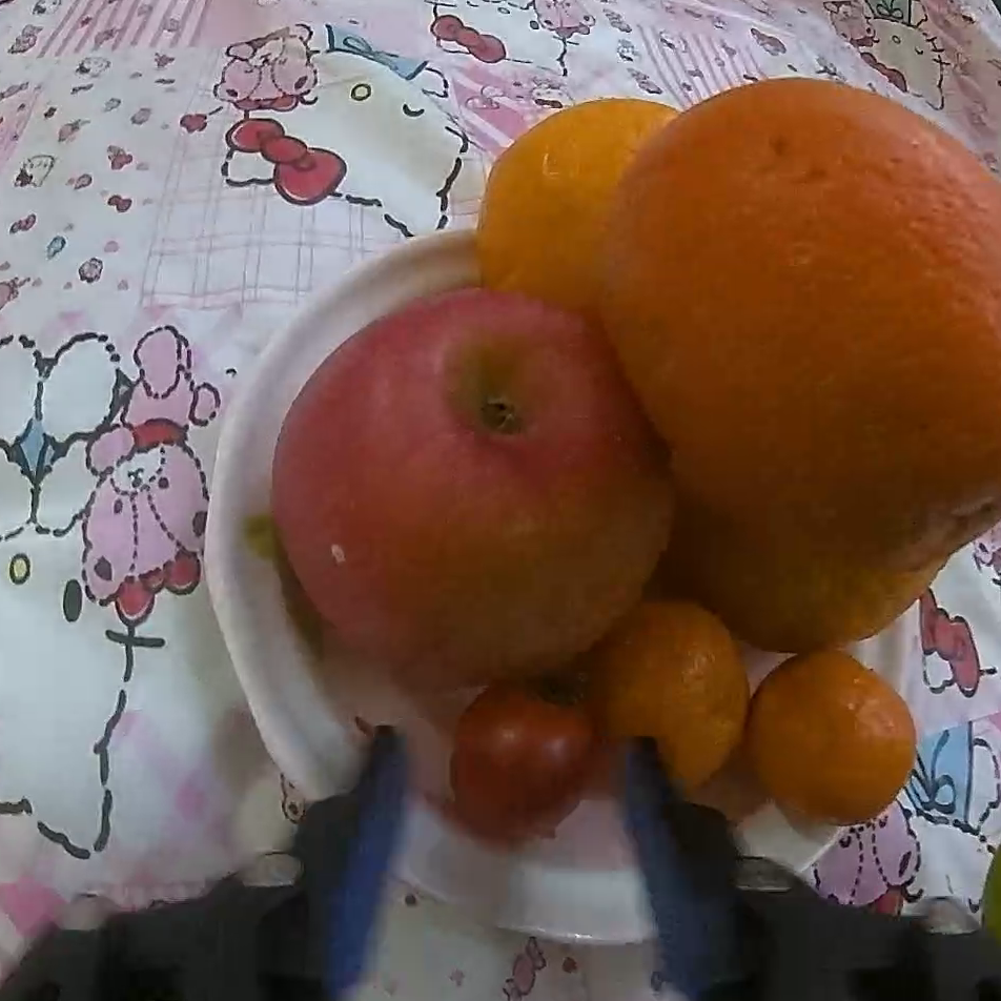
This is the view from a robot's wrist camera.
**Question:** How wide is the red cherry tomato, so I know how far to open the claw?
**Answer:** 1.1 inches

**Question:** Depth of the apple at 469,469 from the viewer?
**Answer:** 3.9 inches

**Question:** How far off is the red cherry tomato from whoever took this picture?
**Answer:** 4.8 inches

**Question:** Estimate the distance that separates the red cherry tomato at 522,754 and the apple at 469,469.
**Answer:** 2.2 inches

